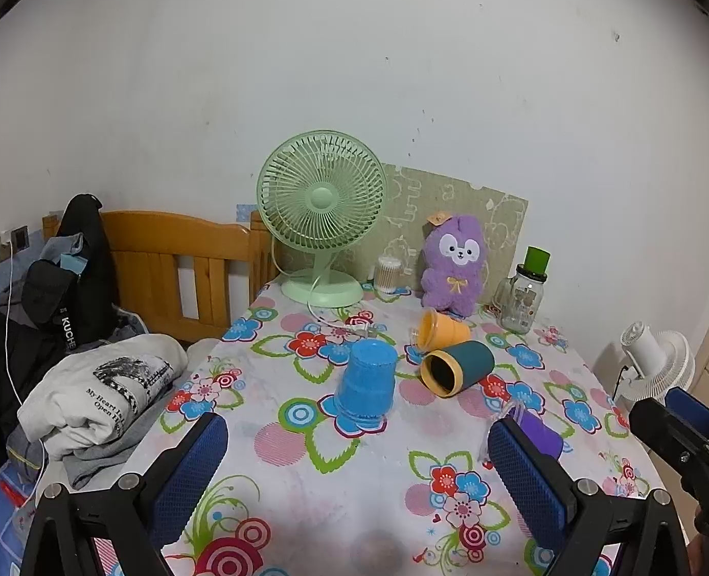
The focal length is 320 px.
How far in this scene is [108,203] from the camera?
0.71 m

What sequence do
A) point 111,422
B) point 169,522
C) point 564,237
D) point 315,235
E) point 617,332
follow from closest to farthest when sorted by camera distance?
point 169,522, point 111,422, point 315,235, point 564,237, point 617,332

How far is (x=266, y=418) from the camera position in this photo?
323 mm

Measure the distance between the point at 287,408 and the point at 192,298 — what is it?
0.61 meters

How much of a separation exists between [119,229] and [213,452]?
2.988ft

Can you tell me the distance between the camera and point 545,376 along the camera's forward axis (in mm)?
472

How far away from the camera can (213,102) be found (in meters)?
0.62

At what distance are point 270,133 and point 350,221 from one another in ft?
1.10

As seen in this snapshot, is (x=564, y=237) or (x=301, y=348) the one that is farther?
(x=564, y=237)

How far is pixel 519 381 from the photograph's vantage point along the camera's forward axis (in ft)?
1.49

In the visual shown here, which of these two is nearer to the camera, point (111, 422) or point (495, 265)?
point (111, 422)

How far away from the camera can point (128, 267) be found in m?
0.75

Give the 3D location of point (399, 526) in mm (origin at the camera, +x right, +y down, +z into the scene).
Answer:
(41, 210, 218)

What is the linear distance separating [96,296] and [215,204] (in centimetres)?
42.0

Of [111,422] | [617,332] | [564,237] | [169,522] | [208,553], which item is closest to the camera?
[169,522]

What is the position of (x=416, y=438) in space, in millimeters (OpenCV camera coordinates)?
(72, 171, 325)

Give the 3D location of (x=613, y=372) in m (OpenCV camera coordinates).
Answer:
(0.895, 0.259, 0.780)

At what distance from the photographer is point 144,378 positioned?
1.497ft

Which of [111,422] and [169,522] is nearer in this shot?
[169,522]

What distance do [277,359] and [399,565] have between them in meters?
0.32

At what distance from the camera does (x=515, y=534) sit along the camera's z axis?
0.667ft

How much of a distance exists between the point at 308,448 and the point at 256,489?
7.5 cm

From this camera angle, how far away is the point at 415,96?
1.964ft
